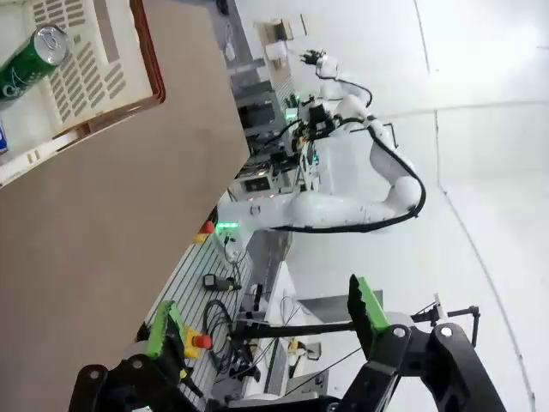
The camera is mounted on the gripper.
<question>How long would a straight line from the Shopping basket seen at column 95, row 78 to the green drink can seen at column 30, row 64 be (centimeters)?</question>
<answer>10.4 centimeters</answer>
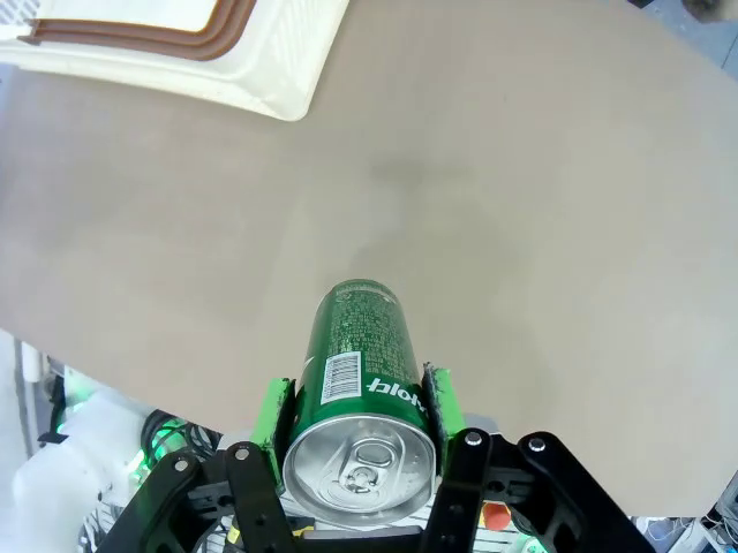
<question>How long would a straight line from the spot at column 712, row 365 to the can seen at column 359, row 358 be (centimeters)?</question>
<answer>52.2 centimeters</answer>
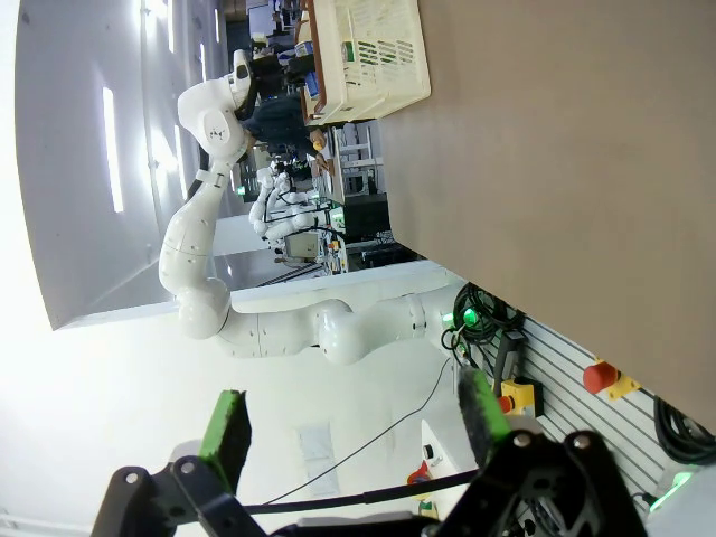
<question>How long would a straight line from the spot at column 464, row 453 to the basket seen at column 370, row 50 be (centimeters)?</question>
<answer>103.0 centimeters</answer>
